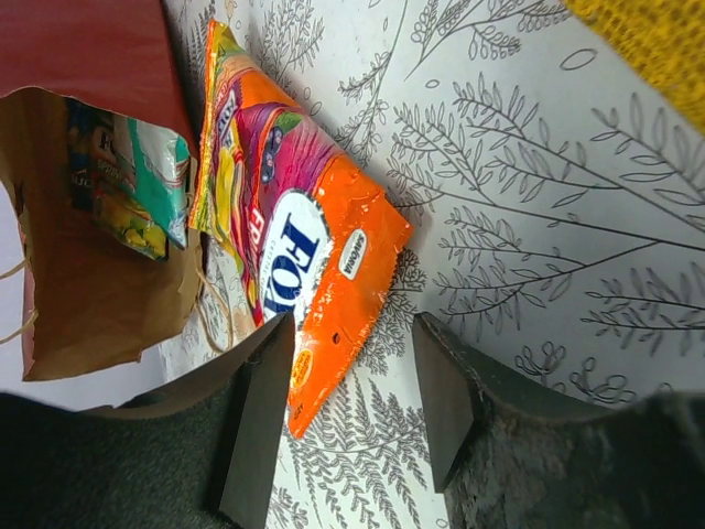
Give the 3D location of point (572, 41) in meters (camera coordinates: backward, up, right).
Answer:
(-0.097, 0.052, 0.049)

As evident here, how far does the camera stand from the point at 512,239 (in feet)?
0.385

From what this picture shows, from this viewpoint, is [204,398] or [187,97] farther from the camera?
[187,97]

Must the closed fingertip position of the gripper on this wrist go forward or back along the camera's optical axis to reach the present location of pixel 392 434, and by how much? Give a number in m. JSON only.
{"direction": "forward", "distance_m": 0.027}

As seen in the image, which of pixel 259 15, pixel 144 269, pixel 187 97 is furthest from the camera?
pixel 144 269

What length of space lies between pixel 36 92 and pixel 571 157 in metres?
0.554

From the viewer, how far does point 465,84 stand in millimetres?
124

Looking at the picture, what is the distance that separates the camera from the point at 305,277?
181 mm

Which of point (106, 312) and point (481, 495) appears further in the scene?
point (106, 312)

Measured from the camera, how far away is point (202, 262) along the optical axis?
373mm

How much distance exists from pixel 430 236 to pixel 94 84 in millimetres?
248

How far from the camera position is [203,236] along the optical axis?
1.249ft

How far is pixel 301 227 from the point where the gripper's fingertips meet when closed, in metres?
0.048

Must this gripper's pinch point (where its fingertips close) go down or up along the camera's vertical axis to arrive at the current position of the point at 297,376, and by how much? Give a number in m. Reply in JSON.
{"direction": "down", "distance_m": 0.035}

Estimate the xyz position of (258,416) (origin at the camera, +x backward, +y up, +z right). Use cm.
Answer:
(-9.7, -3.3, -2.2)

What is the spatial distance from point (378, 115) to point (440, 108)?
0.032 metres

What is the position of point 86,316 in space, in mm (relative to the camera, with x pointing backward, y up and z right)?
(-487, -54, -308)

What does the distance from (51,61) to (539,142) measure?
30.4 cm

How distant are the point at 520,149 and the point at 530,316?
0.044m

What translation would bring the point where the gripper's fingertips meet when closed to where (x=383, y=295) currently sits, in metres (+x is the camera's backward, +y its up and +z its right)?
(-0.010, 0.009, 0.011)

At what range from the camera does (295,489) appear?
0.905 feet

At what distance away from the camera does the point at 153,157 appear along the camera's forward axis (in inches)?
15.22

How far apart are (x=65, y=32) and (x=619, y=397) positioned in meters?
0.383

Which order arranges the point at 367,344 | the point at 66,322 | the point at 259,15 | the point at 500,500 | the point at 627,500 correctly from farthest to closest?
the point at 66,322 > the point at 259,15 > the point at 367,344 > the point at 500,500 > the point at 627,500

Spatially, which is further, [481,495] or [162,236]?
[162,236]

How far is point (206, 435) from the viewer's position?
0.213ft

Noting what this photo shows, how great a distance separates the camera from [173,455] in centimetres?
5.4
